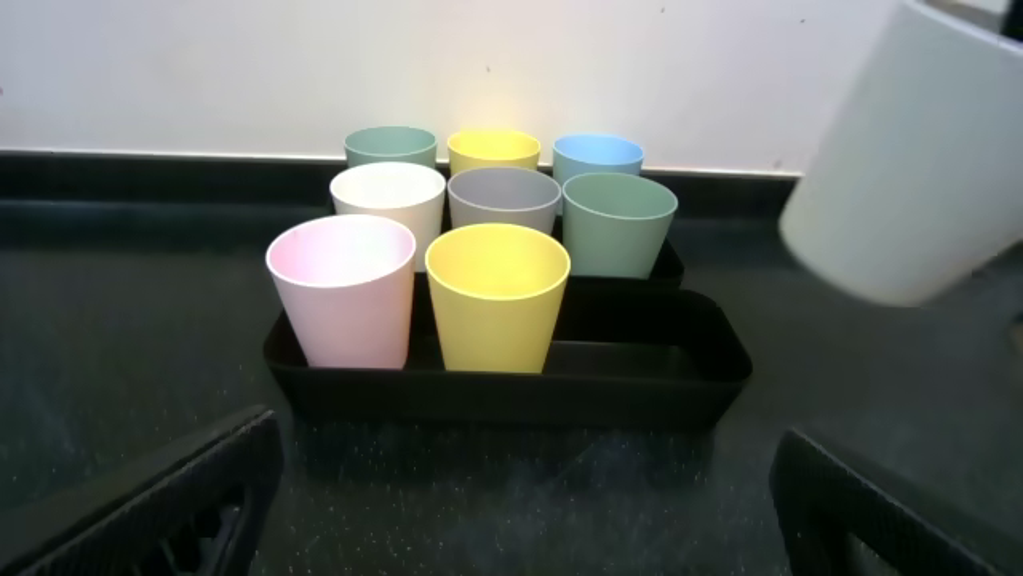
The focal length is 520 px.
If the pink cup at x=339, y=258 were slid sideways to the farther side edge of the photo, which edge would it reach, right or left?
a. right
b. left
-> a.
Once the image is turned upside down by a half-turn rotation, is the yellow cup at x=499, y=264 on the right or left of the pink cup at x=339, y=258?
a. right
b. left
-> b.
